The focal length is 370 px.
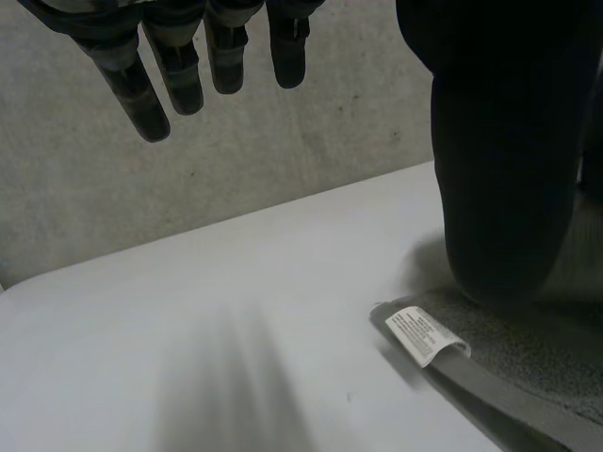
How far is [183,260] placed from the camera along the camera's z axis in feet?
1.85

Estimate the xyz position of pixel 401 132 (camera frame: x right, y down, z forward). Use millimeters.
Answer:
(210, -205, 779)

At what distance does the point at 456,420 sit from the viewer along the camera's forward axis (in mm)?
215

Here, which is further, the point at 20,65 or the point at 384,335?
the point at 20,65

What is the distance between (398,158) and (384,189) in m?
0.14

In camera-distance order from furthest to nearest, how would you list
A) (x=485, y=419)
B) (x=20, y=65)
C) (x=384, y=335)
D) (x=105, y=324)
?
(x=20, y=65)
(x=105, y=324)
(x=384, y=335)
(x=485, y=419)

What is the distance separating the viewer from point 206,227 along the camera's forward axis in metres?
0.70

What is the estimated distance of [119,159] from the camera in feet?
2.07

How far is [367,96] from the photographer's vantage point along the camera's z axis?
735mm

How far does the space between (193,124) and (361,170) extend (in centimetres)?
34.5

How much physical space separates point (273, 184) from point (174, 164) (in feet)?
0.61

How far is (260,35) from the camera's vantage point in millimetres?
644

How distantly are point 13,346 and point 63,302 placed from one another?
90 millimetres

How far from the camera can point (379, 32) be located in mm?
706

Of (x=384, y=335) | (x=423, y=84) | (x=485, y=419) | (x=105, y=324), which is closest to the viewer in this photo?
(x=485, y=419)

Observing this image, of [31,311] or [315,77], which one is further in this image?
[315,77]

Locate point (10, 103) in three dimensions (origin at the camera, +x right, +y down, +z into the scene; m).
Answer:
(-0.449, -0.195, 0.565)

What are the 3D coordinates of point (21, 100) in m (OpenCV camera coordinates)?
(-0.436, -0.200, 0.568)

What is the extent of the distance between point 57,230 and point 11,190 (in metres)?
0.09

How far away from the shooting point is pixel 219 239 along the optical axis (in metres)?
0.62

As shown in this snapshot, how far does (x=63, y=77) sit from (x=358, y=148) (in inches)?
20.82

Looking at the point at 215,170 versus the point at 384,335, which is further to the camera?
the point at 215,170

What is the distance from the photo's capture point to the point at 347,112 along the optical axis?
0.73 m
